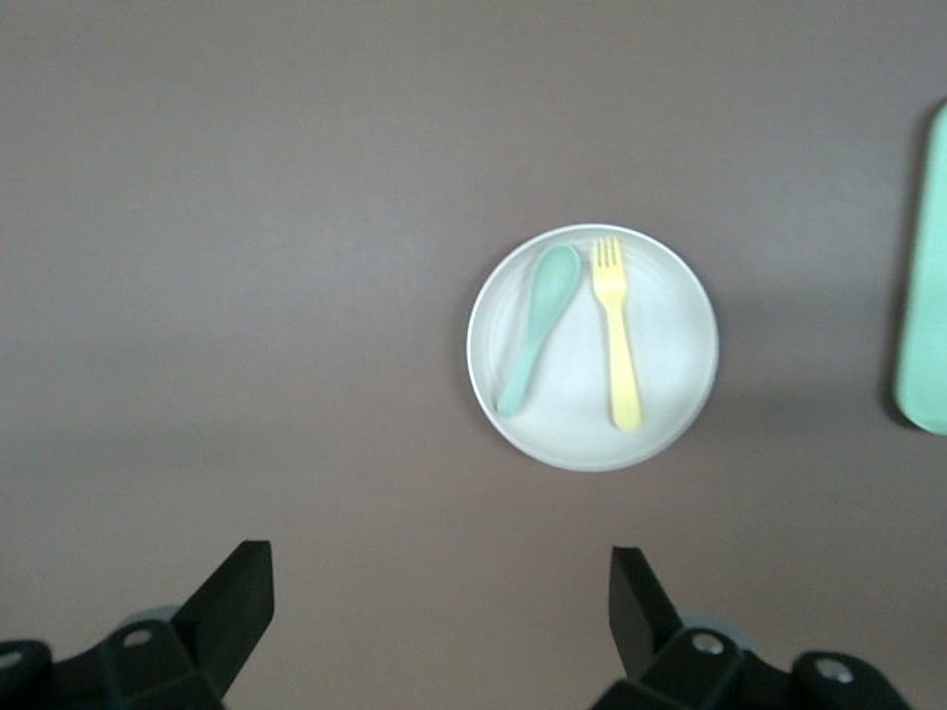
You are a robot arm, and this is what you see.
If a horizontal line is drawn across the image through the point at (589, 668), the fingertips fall above it.
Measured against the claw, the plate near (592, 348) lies right.
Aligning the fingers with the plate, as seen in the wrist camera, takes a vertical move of 4.5 cm up.
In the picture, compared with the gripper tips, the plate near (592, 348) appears higher.
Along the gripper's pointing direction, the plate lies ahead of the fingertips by 32.6 cm.
